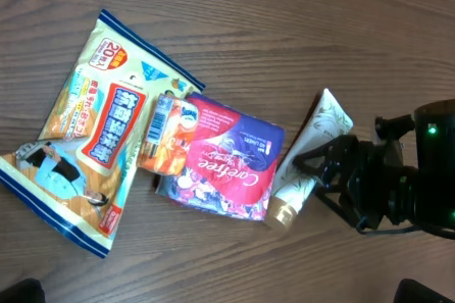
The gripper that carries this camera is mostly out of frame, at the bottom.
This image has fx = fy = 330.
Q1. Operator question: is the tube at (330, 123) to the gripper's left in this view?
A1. no

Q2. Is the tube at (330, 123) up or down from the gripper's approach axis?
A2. down

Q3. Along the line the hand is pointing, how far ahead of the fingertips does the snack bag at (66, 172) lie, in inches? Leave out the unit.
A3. 8.6

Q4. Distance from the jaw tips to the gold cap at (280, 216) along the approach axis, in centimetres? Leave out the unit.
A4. 28.4

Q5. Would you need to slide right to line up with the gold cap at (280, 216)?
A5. yes

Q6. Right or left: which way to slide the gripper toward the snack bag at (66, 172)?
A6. left

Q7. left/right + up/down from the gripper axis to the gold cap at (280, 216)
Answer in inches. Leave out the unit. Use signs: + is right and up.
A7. (3.4, -6.0)

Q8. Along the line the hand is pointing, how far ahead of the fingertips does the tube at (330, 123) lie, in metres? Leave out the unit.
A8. 0.388

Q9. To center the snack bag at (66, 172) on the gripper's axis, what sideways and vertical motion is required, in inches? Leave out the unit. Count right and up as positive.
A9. (-5.5, -2.4)

